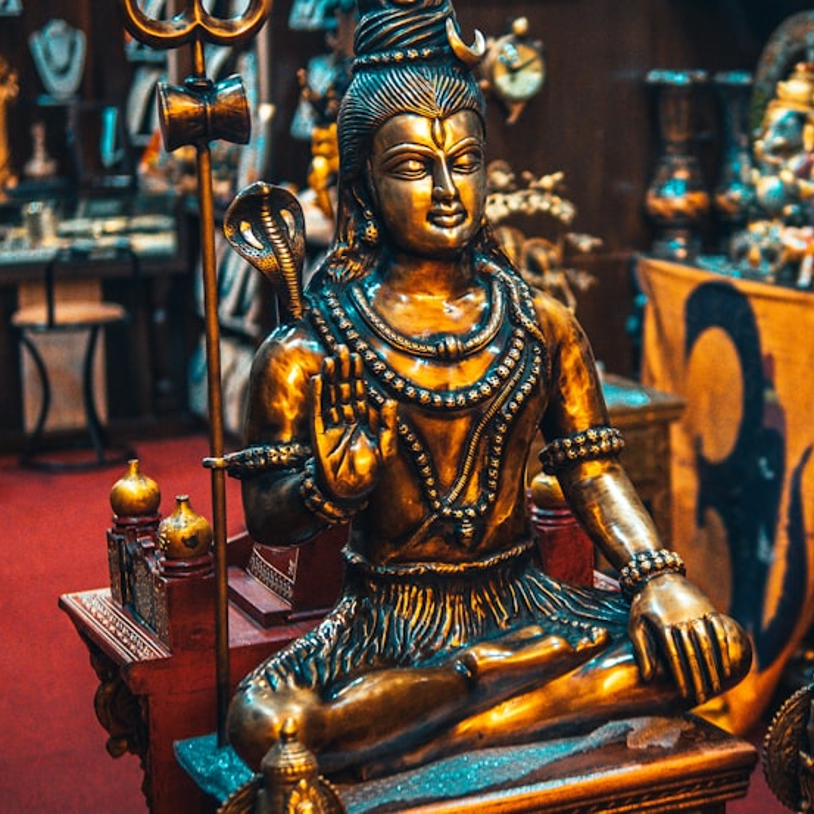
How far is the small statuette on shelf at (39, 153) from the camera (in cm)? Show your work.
Endpoints: (43, 120), (33, 180)
Physical size ~ 30.2 cm
Size in the image = sqrt((43 - 33)**2 + (180 - 120)**2) = 61 px
Focal length ~ 1840 px
Distance from the camera = focal length * physical size / size in the image = 1840 * 30.2 / 61 = 911.0 cm
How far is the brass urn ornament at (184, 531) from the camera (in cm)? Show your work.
Endpoints: (182, 493), (182, 561)
Physical size ~ 10.0 cm
Size in the image = 561 - 493 = 68 px
Distance from the camera = focal length * physical size / size in the image = 1840 * 10.0 / 68 = 270.6 cm
